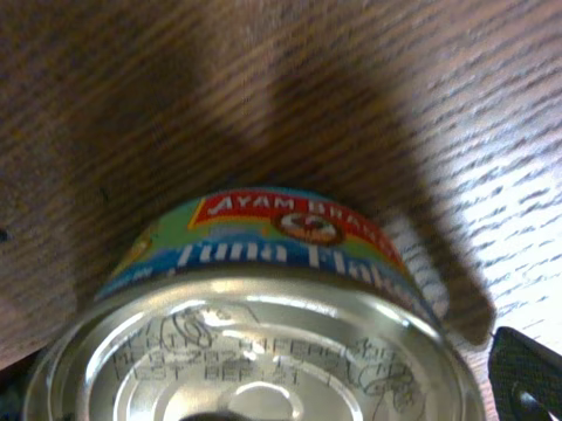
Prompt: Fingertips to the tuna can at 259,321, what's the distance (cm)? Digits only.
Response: 4

